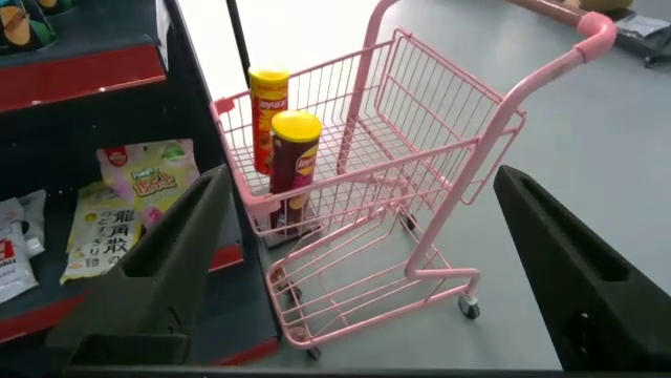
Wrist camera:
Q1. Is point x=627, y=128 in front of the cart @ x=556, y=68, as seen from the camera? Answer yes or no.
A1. no

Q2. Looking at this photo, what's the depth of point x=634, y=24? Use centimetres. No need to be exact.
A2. 255

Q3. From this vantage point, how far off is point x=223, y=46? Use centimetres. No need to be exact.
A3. 238

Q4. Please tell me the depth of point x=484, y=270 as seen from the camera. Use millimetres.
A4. 1256

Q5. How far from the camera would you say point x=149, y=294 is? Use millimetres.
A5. 70

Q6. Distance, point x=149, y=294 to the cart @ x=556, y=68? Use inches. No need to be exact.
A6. 23

